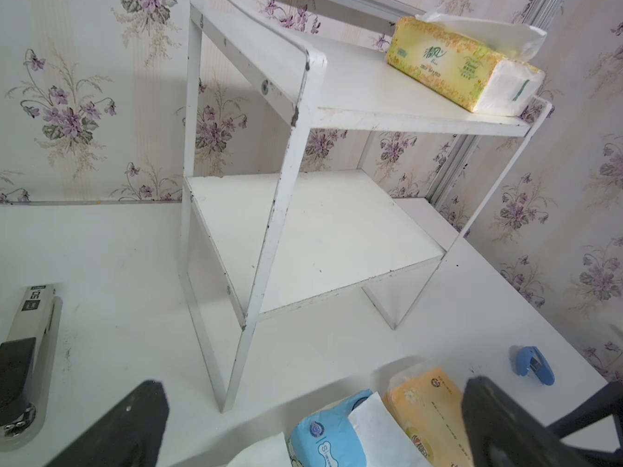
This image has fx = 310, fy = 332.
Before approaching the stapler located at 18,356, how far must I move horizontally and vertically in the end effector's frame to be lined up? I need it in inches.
Shift 10.8 inches to the left and 5.8 inches down.
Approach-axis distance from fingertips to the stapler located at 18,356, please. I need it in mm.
The stapler located at 18,356: 138 millimeters.
